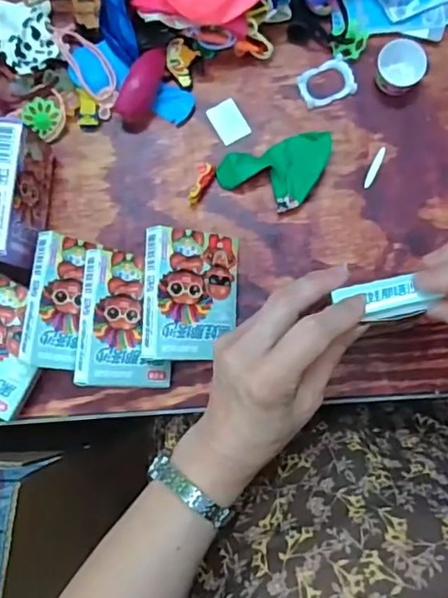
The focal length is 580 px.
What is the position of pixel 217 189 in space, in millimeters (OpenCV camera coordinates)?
(-5, -86, 462)

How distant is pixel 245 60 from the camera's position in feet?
1.558

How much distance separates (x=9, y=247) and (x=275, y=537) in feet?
0.870

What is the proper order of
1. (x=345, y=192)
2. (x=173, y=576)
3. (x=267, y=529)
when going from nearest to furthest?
(x=173, y=576) → (x=267, y=529) → (x=345, y=192)

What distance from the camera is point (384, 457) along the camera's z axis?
447mm

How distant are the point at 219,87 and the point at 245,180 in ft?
0.269

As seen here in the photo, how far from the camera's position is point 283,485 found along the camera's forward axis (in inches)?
17.27

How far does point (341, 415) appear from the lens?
0.495m

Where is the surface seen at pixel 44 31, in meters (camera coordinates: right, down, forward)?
(-0.140, -0.209, 0.467)

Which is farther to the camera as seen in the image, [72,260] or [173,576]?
[72,260]

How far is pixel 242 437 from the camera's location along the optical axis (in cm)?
34.2

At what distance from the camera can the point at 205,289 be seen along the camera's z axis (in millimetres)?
417

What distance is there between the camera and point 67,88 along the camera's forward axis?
46.7 centimetres

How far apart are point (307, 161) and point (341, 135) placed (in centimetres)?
4.1

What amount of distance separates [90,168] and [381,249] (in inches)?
9.31

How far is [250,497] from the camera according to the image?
0.437 metres

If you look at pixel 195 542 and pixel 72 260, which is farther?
pixel 72 260

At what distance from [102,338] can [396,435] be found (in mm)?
262

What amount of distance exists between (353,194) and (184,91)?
0.156 m

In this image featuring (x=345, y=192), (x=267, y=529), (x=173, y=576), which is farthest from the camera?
(x=345, y=192)

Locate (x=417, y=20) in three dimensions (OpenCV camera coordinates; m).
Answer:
(0.155, -0.222, 0.467)

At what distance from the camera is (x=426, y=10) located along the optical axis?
46.9 cm
